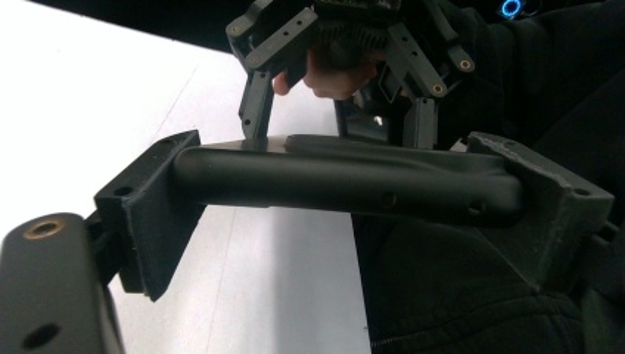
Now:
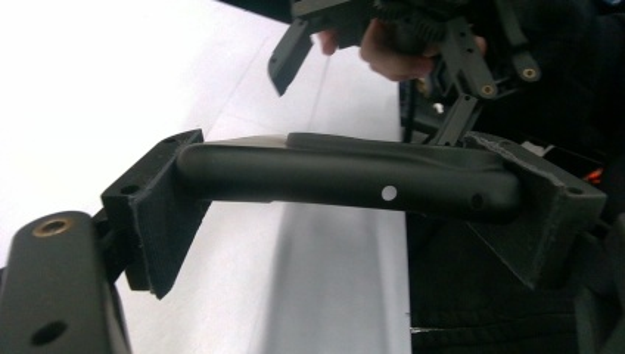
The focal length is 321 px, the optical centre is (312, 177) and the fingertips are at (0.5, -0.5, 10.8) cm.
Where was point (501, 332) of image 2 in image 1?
[457, 329]
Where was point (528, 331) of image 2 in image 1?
[480, 322]
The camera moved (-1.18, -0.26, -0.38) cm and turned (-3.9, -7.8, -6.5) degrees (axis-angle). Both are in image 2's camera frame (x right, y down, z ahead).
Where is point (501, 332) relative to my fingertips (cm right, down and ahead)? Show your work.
In image 1: (457, 329)
Lens distortion: small, but the parallax is too slight for a reliable depth
Depth ≈ 23.7 cm
Right of the camera ≈ 14.1 cm
Down from the camera ≈ 11.6 cm
From the fingertips = (right, down, depth) − fingertips = (14.1, 11.6, 23.7) − (0.5, -0.5, 10.8) = (13.6, 12.1, 12.9) cm
If I closed now, would that point be between the fingertips? no
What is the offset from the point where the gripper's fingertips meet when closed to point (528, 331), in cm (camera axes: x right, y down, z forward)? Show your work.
In image 1: (480, 322)
Lens distortion: small, but the parallax is too slight for a reliable depth
Depth ≈ 22.9 cm
Right of the camera ≈ 15.6 cm
Down from the camera ≈ 11.1 cm
From the fingertips = (right, down, depth) − fingertips = (15.6, 11.1, 22.9) − (0.5, -0.5, 10.8) = (15.1, 11.6, 12.1) cm
If I closed now, would that point be between the fingertips? no
